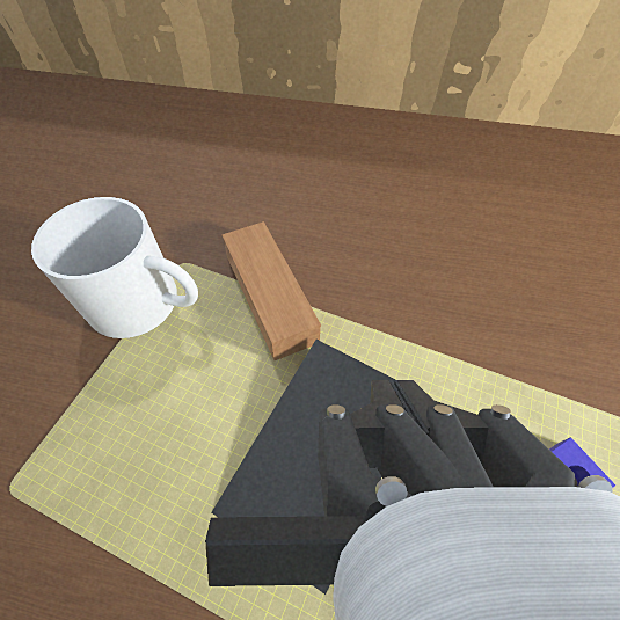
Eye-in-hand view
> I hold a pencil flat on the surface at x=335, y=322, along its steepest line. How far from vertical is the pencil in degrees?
88
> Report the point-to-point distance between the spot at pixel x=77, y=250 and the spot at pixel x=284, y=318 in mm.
192
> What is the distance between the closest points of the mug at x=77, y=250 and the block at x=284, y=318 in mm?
40
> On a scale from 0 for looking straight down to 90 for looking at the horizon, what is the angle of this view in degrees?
34
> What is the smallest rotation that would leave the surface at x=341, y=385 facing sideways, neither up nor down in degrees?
81
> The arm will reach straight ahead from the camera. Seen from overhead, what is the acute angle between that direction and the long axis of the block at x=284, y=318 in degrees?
27
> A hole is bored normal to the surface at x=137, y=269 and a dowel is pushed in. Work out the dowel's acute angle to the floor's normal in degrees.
90
